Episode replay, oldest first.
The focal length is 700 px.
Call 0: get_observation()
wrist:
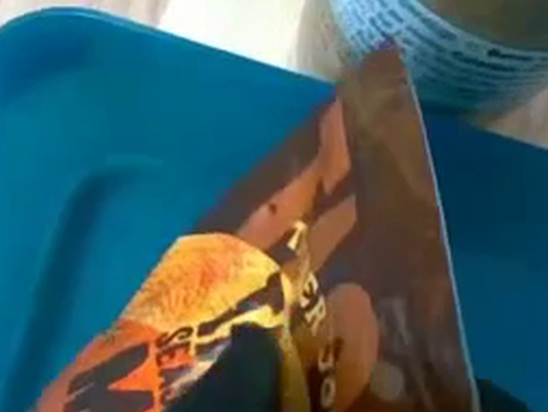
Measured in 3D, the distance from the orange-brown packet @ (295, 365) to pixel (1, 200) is 117 millimetres.
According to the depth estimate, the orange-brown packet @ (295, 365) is 93 millimetres from the camera.
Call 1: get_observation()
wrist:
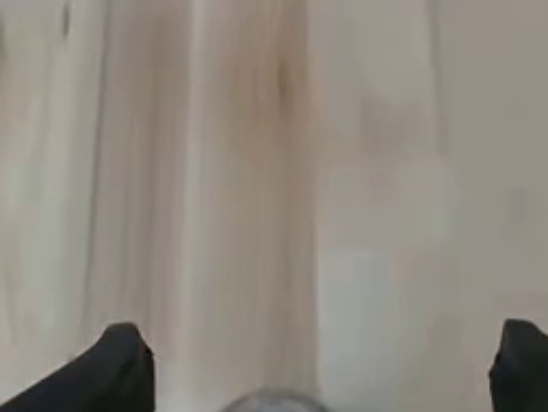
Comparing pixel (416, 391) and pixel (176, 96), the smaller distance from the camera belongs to pixel (416, 391).
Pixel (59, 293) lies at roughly 235 millimetres from the camera.
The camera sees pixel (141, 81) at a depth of 266 millimetres.
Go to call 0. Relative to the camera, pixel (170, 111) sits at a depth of 186 millimetres.
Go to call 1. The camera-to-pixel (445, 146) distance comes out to 245 millimetres.
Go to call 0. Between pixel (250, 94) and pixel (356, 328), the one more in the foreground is pixel (356, 328).
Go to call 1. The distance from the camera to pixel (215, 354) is 223 millimetres.
